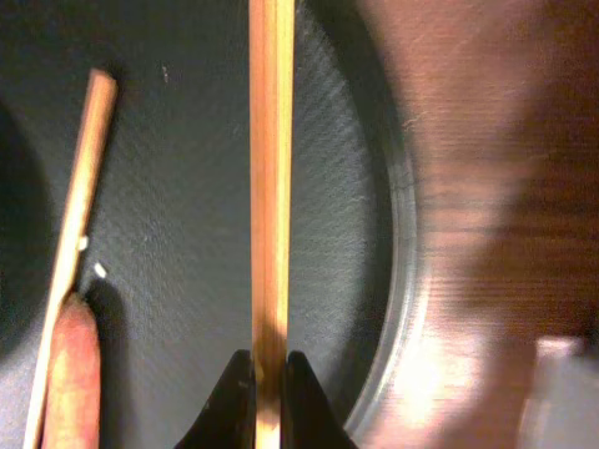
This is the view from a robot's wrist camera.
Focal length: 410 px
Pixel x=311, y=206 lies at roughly 16.7 centimeters from the camera.
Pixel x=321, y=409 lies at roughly 6.7 centimeters from the camera.
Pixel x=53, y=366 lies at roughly 16.5 centimeters from the camera.
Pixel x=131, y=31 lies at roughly 14.6 centimeters from the camera.
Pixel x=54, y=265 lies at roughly 16.7 centimeters from the camera.
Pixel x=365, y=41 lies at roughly 15.4 centimeters from the camera.
